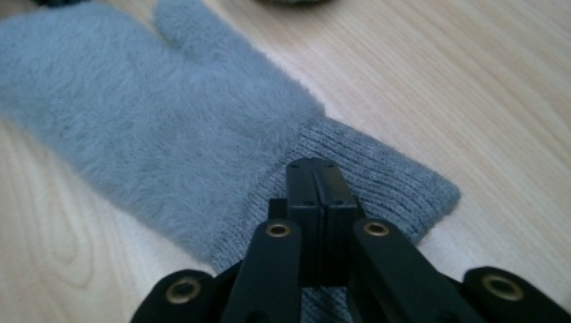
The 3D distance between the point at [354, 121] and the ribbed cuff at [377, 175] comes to 4.3 cm.
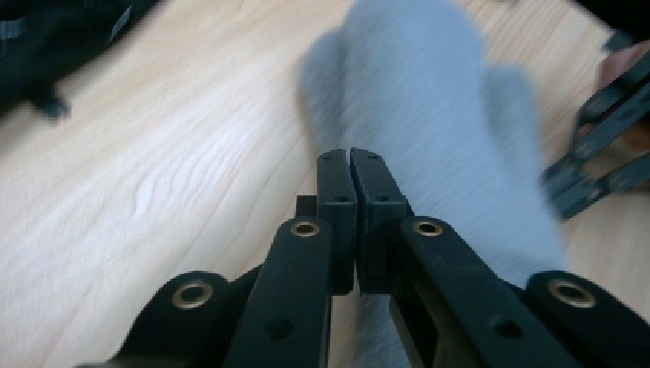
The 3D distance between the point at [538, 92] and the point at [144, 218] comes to 30.1 cm.
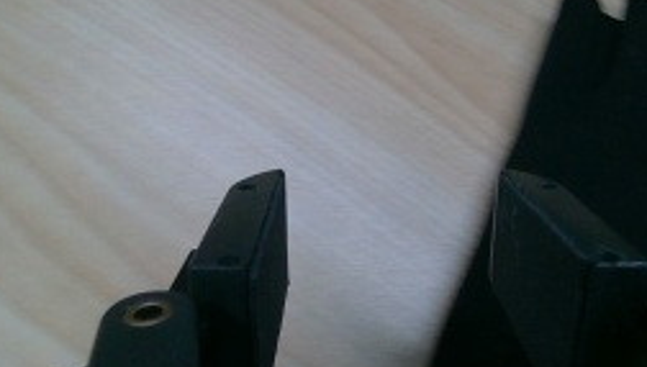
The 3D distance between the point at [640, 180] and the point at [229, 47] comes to 13.3 cm.
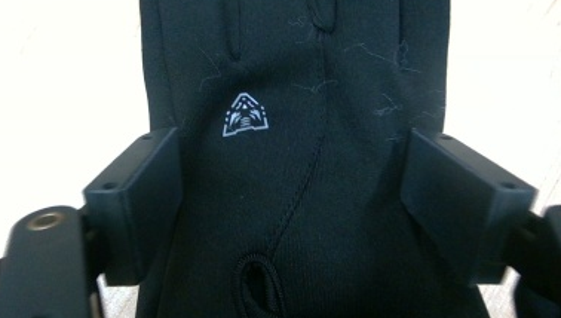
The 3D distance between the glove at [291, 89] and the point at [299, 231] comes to 4.5 cm.
